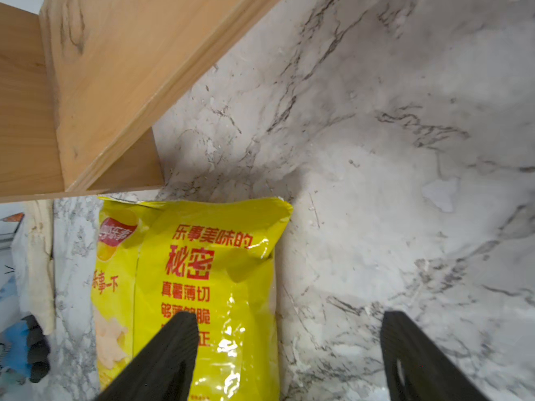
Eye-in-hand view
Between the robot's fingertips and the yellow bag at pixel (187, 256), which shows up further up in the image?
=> the yellow bag at pixel (187, 256)
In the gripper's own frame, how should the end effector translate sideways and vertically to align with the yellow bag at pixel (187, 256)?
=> left by 5.5 centimetres and down by 2.1 centimetres
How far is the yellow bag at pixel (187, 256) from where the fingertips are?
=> 8.2 centimetres
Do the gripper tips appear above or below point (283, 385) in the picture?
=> above
